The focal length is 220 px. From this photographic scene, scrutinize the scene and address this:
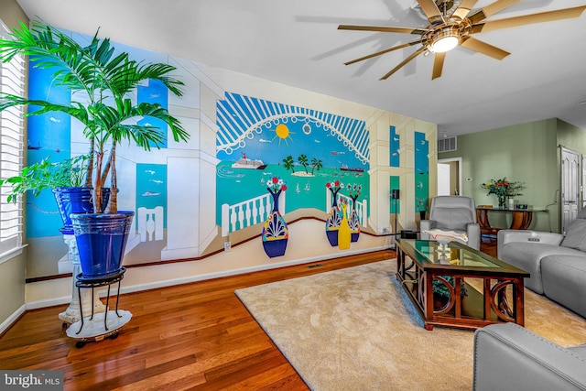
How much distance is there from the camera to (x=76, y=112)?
1.55 metres

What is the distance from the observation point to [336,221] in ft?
12.5

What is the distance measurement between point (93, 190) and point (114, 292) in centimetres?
125

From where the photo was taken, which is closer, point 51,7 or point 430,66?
point 51,7

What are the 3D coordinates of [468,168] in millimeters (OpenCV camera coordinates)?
(4785, -750, 6109)

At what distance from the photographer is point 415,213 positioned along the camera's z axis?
4.80m

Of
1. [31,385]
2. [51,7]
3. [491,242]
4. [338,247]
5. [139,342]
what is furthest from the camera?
[491,242]

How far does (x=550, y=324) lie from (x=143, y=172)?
3.98 meters

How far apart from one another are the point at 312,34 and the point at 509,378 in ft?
8.98

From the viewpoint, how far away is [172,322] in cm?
187

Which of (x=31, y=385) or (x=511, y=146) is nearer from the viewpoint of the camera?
(x=31, y=385)

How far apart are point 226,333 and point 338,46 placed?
297 cm

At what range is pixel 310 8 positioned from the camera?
1.95 m

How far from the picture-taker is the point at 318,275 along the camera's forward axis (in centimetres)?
293

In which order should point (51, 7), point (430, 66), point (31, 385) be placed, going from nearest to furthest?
point (31, 385) → point (51, 7) → point (430, 66)

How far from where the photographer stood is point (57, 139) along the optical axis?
216 cm

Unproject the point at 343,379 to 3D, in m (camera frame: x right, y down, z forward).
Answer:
(0.29, 1.05, 1.28)

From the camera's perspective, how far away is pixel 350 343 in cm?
158

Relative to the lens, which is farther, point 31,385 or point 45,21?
point 45,21

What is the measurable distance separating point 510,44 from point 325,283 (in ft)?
10.8

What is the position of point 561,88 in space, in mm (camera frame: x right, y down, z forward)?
(4078, -1625, 3396)

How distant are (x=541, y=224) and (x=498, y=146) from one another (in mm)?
2002

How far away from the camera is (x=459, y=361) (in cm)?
140
